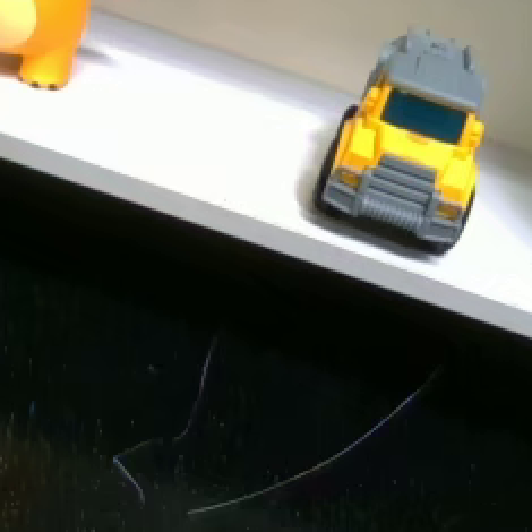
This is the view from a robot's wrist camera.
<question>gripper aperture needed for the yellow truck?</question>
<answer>0.055 m.</answer>
